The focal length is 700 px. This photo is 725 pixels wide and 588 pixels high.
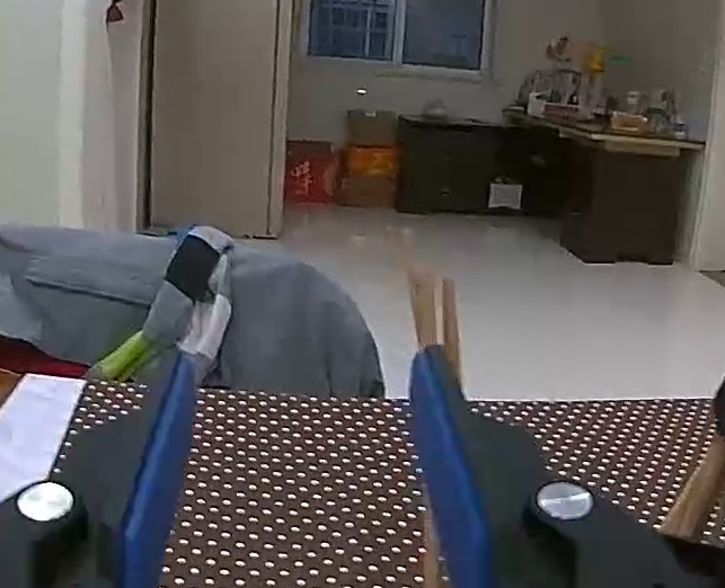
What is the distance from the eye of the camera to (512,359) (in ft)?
8.178

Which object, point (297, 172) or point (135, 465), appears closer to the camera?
point (135, 465)

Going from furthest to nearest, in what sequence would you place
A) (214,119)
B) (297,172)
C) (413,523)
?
1. (297,172)
2. (214,119)
3. (413,523)

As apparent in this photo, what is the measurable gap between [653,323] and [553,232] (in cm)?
157.2

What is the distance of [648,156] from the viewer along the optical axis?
357.0 centimetres

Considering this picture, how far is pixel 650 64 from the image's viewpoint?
406.7 centimetres

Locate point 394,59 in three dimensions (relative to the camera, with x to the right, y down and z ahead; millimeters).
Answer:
(234, -1608, 4599)

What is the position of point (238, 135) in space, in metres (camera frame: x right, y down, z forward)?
(-0.648, -0.826, 3.538)

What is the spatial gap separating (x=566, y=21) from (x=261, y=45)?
2.475 meters

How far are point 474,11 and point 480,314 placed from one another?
8.698ft

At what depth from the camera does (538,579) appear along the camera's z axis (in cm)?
7.7

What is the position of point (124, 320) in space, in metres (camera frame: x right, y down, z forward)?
(-0.227, 0.029, 0.642)

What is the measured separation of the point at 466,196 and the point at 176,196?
6.446ft

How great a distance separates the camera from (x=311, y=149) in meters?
4.648

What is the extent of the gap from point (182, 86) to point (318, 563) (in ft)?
11.124

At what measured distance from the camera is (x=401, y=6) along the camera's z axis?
448.6 centimetres

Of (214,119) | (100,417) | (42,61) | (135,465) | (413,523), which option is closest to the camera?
(135,465)

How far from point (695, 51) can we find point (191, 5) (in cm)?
288.3

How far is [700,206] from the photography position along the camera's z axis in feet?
11.755

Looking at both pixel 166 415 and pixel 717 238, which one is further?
pixel 717 238

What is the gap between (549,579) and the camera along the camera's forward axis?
77mm

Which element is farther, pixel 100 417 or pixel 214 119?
pixel 214 119

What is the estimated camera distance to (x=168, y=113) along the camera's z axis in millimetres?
3441
